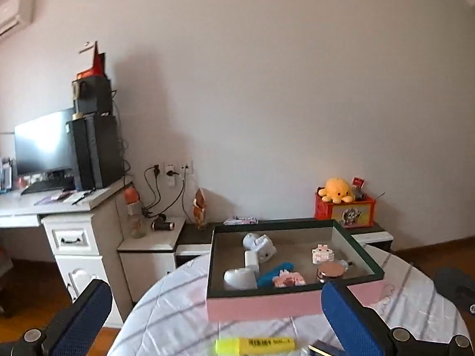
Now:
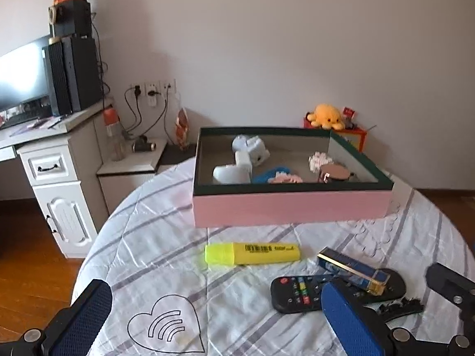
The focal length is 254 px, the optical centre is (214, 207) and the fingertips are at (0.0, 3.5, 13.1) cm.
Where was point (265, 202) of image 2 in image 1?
[268, 302]
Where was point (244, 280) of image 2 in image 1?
out of view
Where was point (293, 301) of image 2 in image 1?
out of view
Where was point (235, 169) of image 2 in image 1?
[243, 274]
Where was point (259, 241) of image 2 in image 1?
[261, 336]
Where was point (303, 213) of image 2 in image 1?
[301, 308]
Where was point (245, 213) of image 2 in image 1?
[251, 311]
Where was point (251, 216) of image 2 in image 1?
[256, 313]
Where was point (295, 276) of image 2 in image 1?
out of view
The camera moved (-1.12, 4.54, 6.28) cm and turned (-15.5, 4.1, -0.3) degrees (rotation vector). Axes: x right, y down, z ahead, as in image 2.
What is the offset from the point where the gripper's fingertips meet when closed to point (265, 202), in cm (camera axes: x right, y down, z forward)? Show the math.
Same point in image 1: (268, 302)
Lens distortion: too large to triangulate
Depth ≈ 29.8 cm
Right of the camera = (x − centre x) × depth ÷ focal length = (265 − 214) × 29.8 ÷ 254 = 6.0 cm
Down from the camera = (y − centre y) × depth ÷ focal length = (202 − 207) × 29.8 ÷ 254 = -0.6 cm
Offset = (right, down, depth) − fingertips = (6.0, -0.6, 29.8) − (0.0, 3.5, 13.1) = (6.0, -4.1, 16.7) cm
Between the fingers? no
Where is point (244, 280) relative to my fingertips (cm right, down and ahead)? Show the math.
Same point in image 1: out of view, so can't triangulate
Depth ≈ 24.4 cm
Right of the camera ≈ 3.0 cm
Down from the camera ≈ 7.2 cm
Offset = (right, down, depth) − fingertips = (3.0, 7.2, 24.4) − (0.0, 3.5, 13.1) = (3.0, 3.7, 11.3) cm
Between the fingers? no
